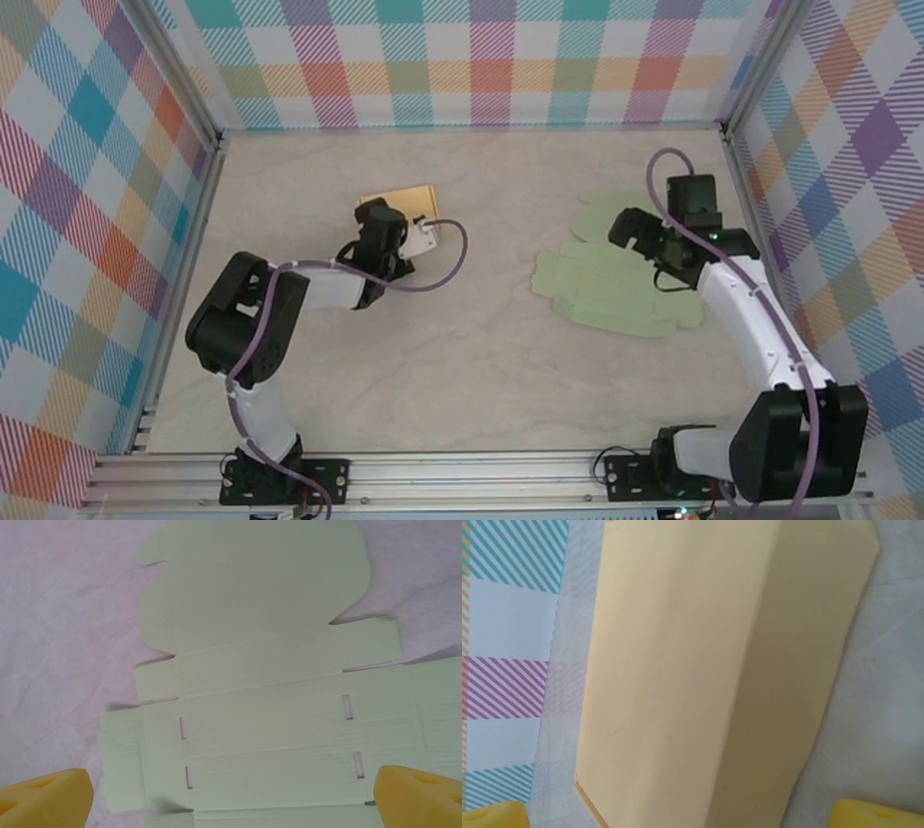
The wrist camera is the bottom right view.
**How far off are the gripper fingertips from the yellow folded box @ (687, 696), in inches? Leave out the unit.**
1.5

